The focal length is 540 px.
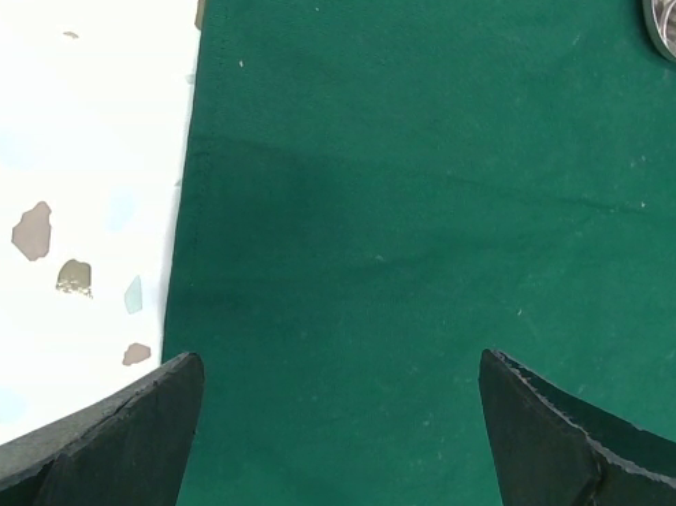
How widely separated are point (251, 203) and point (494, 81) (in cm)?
11.7

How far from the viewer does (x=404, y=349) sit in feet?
0.788

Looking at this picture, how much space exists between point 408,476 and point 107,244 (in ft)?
0.565

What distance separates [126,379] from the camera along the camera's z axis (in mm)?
208

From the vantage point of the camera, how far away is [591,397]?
281mm

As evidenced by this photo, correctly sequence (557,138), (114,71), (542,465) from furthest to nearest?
(557,138), (114,71), (542,465)

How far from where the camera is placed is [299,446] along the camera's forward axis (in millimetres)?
234

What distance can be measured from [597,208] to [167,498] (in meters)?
0.229

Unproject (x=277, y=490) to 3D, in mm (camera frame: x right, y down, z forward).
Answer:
(-27, 105, 235)

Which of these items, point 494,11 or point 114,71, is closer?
point 114,71

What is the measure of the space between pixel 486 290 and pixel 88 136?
17.6 cm

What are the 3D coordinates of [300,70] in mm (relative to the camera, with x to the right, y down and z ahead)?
(-14, -69, 204)

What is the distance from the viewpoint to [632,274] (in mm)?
271

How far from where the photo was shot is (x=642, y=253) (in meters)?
0.271

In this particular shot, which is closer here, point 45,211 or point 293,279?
point 45,211

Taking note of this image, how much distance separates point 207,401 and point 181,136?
10.4 cm

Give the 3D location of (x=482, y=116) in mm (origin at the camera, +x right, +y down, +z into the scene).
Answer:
(63, -59, 229)

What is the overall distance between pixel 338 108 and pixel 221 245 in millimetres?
70

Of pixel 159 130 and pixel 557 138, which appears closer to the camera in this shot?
pixel 159 130

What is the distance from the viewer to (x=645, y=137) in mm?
258

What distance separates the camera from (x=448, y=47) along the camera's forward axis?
0.719 ft

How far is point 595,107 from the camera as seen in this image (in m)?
0.246

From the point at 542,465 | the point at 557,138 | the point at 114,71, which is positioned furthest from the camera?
the point at 557,138
